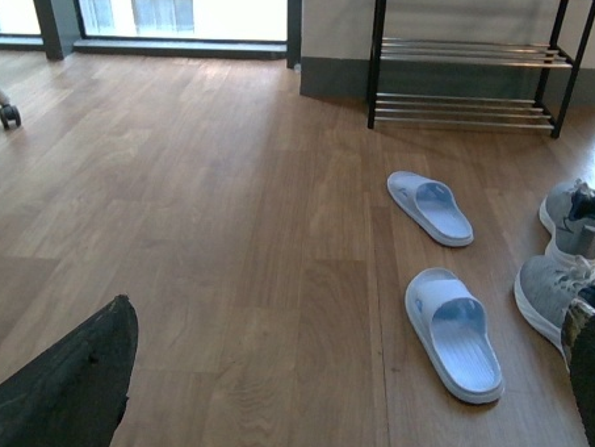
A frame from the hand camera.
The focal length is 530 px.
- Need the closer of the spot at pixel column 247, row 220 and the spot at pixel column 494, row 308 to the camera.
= spot at pixel column 494, row 308
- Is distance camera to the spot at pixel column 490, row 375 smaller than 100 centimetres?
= yes
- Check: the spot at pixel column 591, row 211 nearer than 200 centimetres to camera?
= yes
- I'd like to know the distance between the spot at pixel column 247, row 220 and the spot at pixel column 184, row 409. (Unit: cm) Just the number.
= 42.6
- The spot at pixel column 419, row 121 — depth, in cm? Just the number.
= 141.0
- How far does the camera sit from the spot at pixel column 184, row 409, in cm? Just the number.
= 67.4
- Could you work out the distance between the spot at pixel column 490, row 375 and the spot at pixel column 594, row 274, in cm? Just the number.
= 32.3
